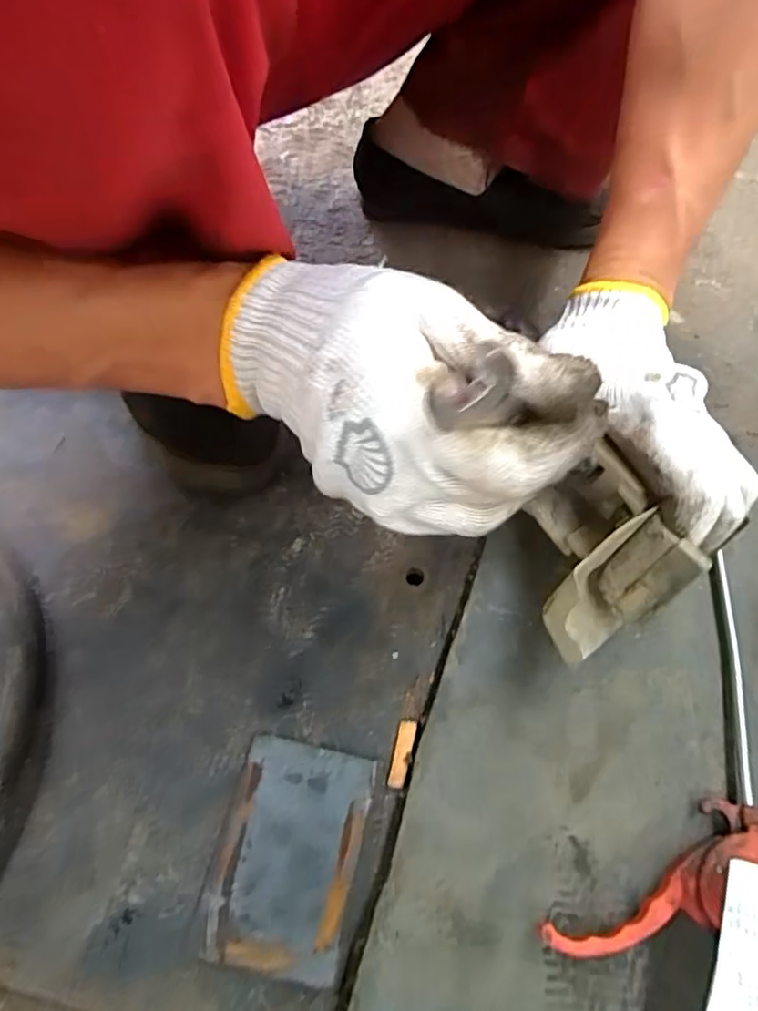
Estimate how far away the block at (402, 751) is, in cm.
32.9
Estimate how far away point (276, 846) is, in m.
0.297
